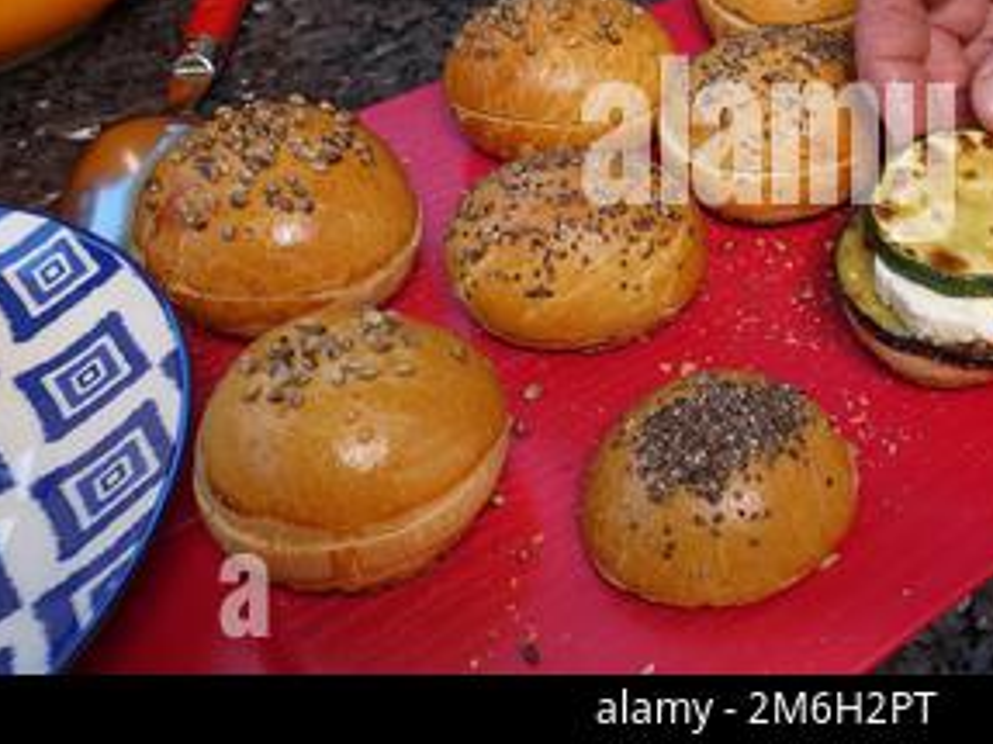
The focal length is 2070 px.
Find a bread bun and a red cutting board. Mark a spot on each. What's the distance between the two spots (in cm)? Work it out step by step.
Bread bun: at (351, 448), depth ≈ 46.4 cm
Red cutting board: at (925, 455), depth ≈ 50.0 cm
Difference across the image ≈ 13.2 cm
Depth difference = 50.0 − 46.4 = 3.6 cm
Total distance = √(difference across the image² + depth difference²) = √(13.2² + 3.6²) = 13.7 cm
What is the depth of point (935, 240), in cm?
52.0
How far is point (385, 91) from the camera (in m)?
0.612
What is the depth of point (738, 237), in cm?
56.5
